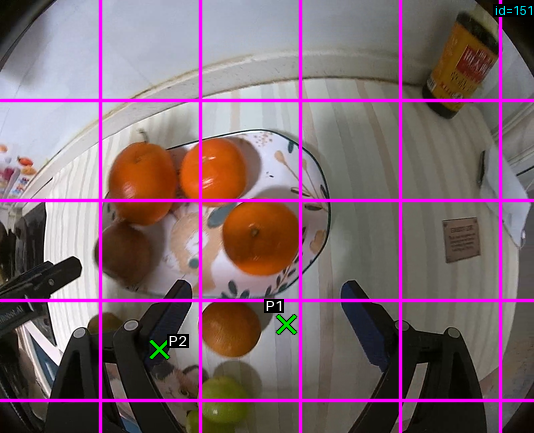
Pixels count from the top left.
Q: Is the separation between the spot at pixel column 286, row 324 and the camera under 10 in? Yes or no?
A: Yes.
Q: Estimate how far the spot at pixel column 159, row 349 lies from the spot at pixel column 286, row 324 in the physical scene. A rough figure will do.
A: Around 6 in.
